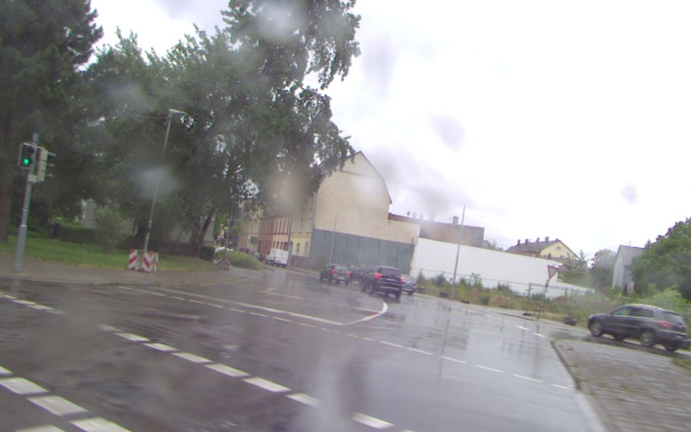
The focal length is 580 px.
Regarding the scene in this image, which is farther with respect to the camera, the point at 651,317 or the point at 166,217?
the point at 166,217

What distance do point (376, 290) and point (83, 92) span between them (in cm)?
1777

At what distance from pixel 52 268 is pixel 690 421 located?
16582 millimetres

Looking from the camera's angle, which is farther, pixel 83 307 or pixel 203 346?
pixel 83 307

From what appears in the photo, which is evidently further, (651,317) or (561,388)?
(651,317)

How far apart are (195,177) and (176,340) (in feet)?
112

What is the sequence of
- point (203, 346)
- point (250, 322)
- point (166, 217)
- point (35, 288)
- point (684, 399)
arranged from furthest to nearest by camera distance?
point (166, 217), point (35, 288), point (250, 322), point (684, 399), point (203, 346)

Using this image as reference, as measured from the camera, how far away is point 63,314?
31.1ft

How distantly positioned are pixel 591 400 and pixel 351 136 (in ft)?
109

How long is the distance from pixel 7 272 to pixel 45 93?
7043mm

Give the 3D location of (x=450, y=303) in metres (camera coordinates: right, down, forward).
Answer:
(7.35, 5.83, 39.88)

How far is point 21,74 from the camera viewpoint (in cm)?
1947

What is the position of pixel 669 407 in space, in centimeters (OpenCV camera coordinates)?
(469, 266, 802)

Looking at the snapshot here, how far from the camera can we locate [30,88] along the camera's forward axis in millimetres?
19906

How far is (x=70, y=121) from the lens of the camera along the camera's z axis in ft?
69.3

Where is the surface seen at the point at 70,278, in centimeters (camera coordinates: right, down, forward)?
(-737, 165, 1612)

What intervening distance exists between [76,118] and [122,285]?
737cm

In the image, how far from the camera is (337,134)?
39.2 m

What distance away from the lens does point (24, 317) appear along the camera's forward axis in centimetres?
866

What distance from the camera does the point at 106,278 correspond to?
17484 millimetres

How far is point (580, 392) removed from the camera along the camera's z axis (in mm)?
9283

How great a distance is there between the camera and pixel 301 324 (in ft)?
40.5

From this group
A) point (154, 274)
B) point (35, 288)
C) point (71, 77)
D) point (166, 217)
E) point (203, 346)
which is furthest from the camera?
point (166, 217)
